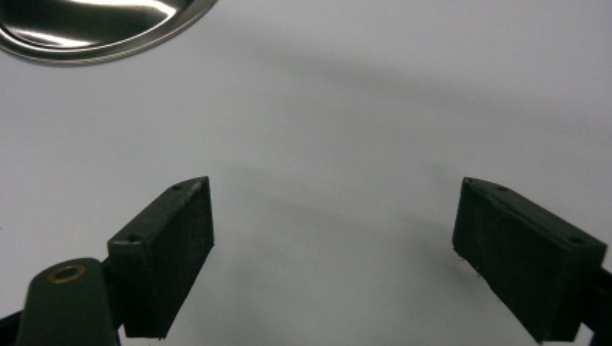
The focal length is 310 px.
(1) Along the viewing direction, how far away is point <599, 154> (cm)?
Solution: Approx. 12.3 centimetres
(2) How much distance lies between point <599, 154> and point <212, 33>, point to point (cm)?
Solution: Approx. 17.7 centimetres
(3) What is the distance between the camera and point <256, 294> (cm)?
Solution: Approx. 10.4 centimetres
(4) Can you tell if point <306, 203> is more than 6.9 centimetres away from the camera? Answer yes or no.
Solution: Yes
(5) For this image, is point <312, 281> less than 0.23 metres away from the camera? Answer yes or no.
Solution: Yes
